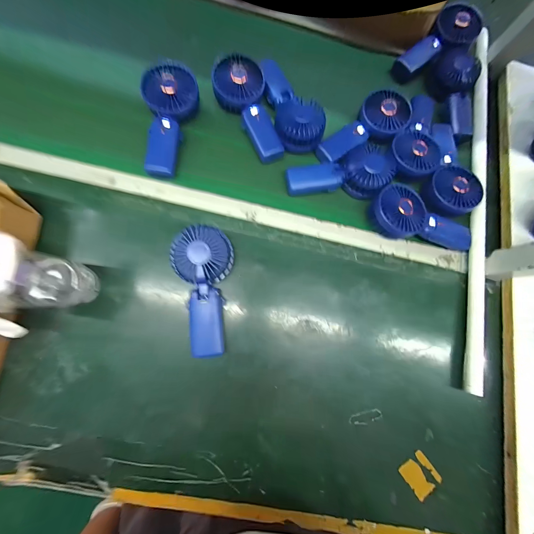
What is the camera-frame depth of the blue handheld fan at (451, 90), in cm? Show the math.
Edges: (468, 48), (455, 137)
Real size across the line of sight: about 17.5 cm
Apparent size = sqrt((468 - 455)^2 + (137 - 48)^2) = 90 px
Focal length: about 230 px
Distance from the camera = focal length * real size / apparent size = 230 * 17.5 / 90 = 44.7 cm
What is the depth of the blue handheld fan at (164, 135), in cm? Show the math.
Edges: (168, 61), (173, 176)
Real size across the line of sight: about 18.8 cm
Apparent size = sqrt((173 - 168)^2 + (176 - 61)^2) = 115 px
Distance from the camera = focal length * real size / apparent size = 230 * 18.8 / 115 = 37.6 cm
